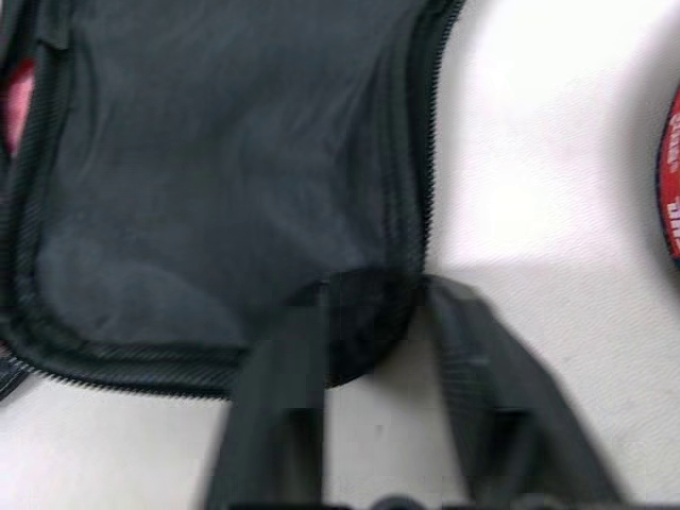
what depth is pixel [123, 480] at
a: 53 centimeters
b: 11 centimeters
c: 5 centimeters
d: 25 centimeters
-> b
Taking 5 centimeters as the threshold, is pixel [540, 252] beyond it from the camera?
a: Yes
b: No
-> a
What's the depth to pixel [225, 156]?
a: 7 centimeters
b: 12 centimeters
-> b
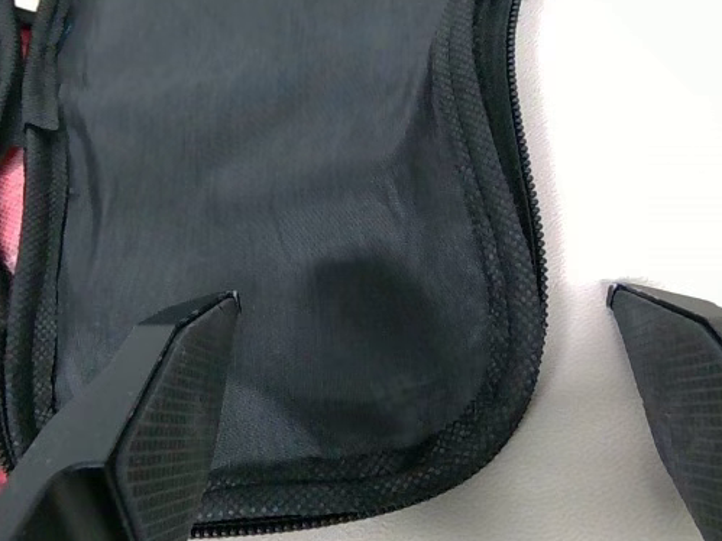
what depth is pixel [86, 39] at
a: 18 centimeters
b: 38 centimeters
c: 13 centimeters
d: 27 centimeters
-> a
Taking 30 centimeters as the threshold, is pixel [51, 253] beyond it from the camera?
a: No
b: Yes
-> a
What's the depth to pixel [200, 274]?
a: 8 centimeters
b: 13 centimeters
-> b
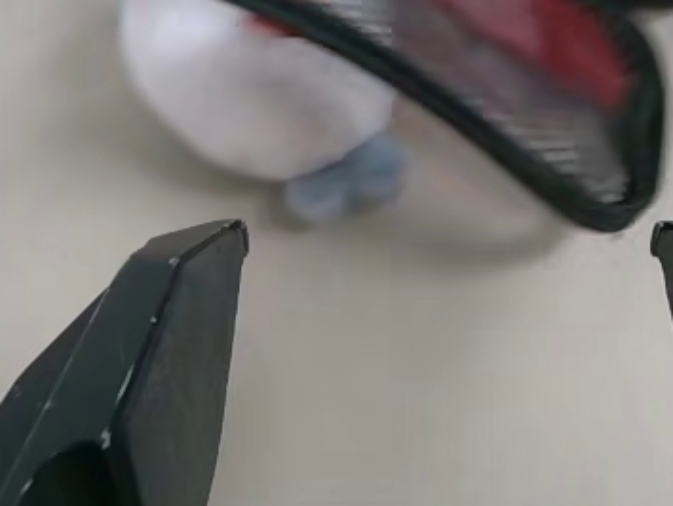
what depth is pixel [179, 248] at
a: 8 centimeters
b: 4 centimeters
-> a
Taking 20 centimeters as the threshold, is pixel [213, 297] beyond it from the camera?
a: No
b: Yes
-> a
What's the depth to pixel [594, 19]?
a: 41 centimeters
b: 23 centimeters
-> b
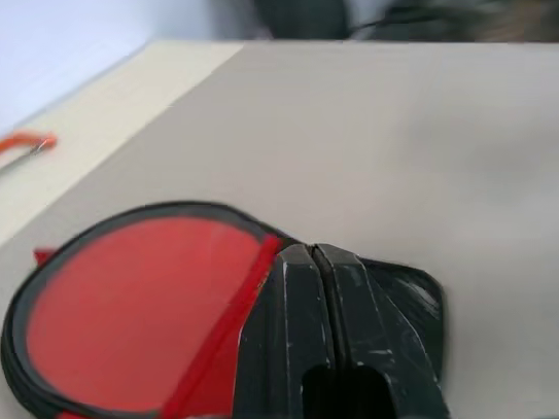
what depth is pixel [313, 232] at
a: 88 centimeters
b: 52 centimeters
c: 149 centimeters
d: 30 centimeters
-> d
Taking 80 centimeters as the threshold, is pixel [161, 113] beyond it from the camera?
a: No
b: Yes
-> a
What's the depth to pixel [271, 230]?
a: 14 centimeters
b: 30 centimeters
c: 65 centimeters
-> b
